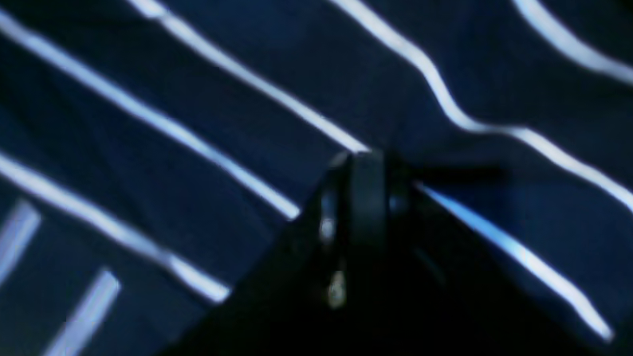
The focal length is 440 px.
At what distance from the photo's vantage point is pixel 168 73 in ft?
0.408

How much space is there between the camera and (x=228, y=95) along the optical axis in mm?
123

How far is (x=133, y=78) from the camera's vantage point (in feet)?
0.413

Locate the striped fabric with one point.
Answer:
(196,33)

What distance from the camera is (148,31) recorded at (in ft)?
0.404

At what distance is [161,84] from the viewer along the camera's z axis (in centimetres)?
12.5

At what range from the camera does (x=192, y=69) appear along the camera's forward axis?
0.405 feet

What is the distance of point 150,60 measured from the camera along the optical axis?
12.4 centimetres
